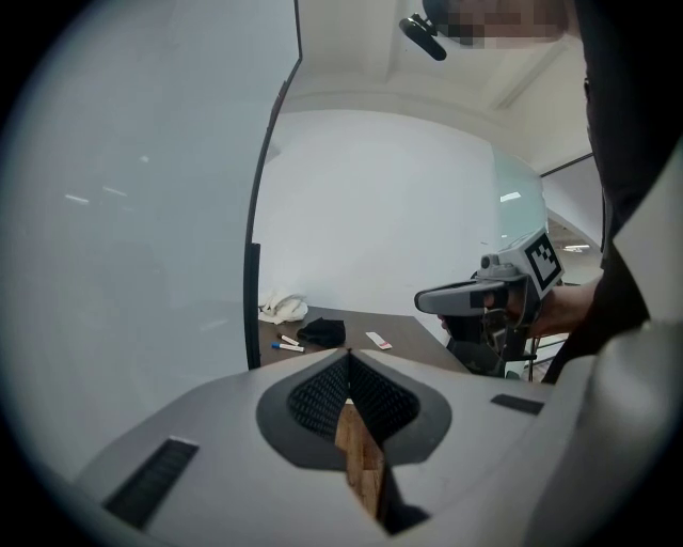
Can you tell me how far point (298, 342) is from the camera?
2.150 feet

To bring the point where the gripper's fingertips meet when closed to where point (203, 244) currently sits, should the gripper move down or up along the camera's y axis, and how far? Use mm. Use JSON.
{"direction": "up", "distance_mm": 89}

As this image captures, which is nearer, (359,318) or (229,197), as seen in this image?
(229,197)

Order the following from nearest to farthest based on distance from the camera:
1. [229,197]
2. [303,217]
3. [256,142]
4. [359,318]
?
[229,197]
[256,142]
[359,318]
[303,217]

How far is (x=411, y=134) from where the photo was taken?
1.11 meters

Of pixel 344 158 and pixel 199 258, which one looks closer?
pixel 199 258

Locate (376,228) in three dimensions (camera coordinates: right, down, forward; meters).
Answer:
(0.241, -0.328, 1.187)

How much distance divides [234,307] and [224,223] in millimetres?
144

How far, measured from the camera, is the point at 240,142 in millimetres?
193

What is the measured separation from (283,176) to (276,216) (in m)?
0.35

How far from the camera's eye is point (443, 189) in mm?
1135

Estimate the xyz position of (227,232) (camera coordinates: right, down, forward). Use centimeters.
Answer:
(-18.5, -6.1, 21.9)

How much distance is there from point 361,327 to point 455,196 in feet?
4.26

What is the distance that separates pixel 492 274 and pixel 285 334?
80.8 cm

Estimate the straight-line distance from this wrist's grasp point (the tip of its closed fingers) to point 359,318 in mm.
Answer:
1004

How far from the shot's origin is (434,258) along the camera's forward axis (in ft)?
3.87

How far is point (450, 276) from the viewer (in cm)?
118.2

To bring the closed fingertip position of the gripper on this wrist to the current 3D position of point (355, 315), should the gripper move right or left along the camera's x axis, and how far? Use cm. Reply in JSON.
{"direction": "right", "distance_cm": 7.4}

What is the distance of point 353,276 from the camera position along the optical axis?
1.21 meters

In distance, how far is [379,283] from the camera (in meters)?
1.21

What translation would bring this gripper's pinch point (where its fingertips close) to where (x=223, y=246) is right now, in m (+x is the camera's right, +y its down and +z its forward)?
(-0.194, -0.092, 0.102)

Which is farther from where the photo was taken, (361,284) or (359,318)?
(361,284)

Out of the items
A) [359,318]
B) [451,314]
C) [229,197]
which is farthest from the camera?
[359,318]

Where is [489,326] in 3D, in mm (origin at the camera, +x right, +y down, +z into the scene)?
(189, 72, 161)

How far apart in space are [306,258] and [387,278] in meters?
0.64

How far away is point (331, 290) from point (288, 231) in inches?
22.70

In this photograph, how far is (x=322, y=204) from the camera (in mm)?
1196
